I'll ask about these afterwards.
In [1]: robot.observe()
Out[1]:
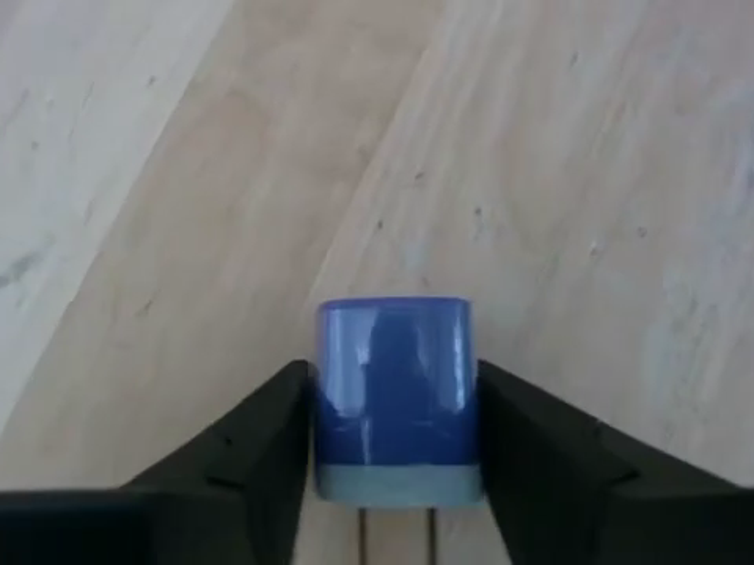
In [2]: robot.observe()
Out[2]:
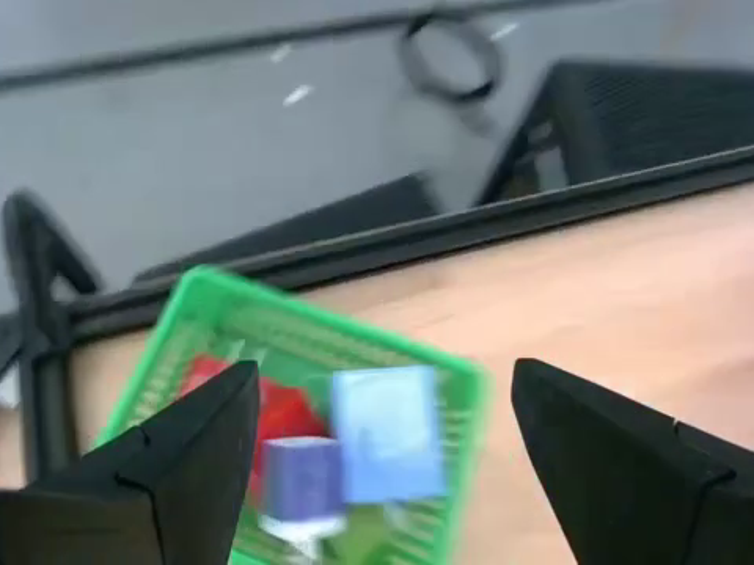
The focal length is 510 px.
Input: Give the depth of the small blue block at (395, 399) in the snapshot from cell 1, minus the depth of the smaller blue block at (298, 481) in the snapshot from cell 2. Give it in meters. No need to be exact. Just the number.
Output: -0.11
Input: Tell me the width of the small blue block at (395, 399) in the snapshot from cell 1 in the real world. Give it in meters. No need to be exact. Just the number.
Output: 0.03
